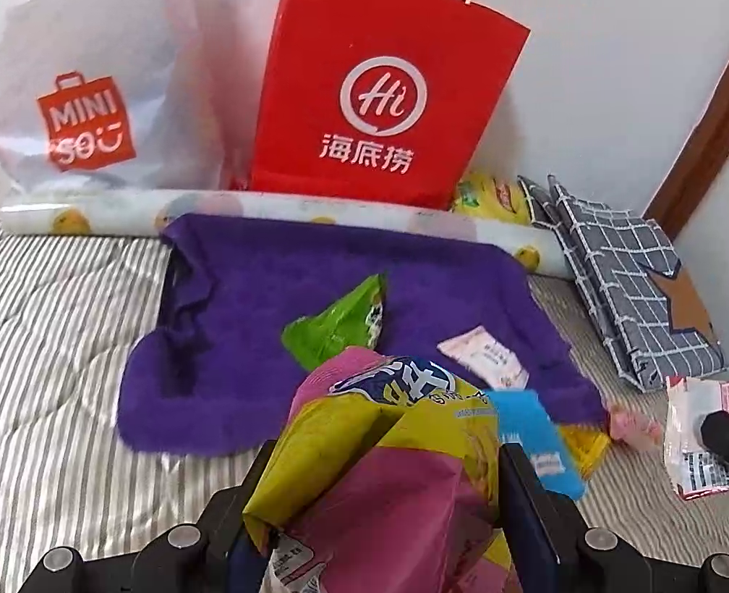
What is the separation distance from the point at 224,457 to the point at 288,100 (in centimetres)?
32.5

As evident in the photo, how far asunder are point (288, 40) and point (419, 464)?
394 mm

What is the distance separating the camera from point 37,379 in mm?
255

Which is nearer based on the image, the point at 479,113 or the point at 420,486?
the point at 420,486

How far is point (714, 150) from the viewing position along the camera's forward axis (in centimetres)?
56.6

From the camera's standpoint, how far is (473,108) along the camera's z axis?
1.393ft

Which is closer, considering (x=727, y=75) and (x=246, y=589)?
(x=246, y=589)

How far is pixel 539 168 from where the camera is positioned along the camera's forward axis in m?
0.623

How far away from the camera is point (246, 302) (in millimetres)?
363

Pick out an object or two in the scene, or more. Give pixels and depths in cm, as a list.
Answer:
- white MINISO bag [88,63]: 28.5 cm
- red paper bag [385,85]: 40.2 cm
- green snack bag [338,327]: 31.1 cm
- rolled sheet [95,215]: 35.8 cm
- purple towel [269,309]: 36.4 cm

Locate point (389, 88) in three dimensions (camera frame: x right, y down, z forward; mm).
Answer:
(22, -205, 405)

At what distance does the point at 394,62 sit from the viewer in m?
0.386

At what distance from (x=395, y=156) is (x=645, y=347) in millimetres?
346

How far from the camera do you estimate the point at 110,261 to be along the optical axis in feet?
1.202

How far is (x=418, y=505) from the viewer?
79 millimetres

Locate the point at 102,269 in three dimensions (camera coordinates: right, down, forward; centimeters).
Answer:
(-23.7, -2.9, 35.3)

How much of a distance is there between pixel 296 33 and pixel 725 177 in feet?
2.341

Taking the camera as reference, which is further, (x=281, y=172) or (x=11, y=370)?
(x=281, y=172)
